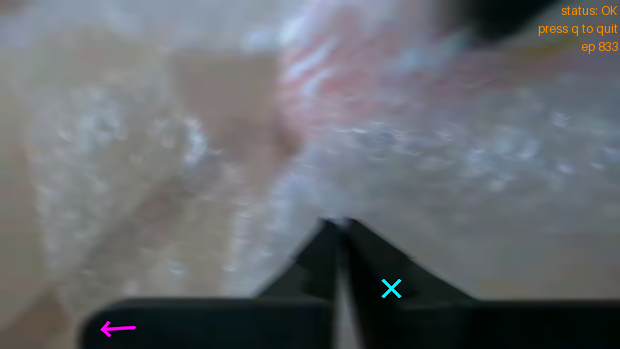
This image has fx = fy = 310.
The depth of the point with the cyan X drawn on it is 0.061 meters.
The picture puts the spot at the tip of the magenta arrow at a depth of 0.035 meters.
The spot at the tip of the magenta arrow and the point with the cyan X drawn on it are 0.048 meters apart.
